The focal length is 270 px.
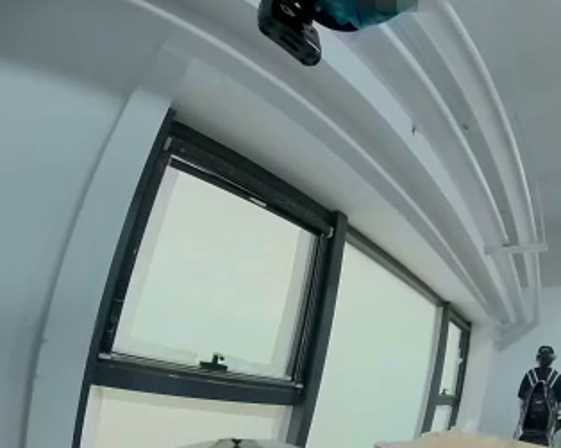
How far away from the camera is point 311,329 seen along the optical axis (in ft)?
3.804

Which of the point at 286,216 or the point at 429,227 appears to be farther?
the point at 429,227

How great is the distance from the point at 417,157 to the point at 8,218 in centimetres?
150.4

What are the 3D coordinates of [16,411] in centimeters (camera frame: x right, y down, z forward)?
(-48.9, 31.1, 26.7)

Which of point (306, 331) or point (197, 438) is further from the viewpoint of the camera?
point (306, 331)

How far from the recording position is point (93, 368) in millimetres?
561

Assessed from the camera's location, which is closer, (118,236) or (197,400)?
(118,236)

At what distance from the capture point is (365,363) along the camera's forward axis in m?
1.437

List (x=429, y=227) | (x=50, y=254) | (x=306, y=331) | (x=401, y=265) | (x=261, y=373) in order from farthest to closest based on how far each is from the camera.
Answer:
(x=401, y=265), (x=429, y=227), (x=306, y=331), (x=261, y=373), (x=50, y=254)

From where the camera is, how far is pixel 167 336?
0.818 m

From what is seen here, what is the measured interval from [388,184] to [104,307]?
1.275 metres

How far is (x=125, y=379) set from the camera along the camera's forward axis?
0.633 meters

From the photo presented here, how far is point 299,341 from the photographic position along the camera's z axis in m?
1.132

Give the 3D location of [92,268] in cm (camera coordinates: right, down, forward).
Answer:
(-36.0, 6.6, 44.0)

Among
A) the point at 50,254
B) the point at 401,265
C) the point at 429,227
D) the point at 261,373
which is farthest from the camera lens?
the point at 401,265

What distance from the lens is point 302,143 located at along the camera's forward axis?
3.400ft

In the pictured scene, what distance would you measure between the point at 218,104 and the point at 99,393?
1.030m

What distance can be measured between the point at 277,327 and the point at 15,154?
3.550 ft

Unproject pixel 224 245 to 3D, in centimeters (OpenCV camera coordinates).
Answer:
(-21.8, 7.9, 104.4)

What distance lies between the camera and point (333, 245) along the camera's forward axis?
133.3cm

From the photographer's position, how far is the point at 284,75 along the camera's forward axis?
100.7 cm

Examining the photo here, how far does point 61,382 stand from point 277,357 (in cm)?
90.5

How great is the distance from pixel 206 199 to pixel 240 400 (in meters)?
0.801
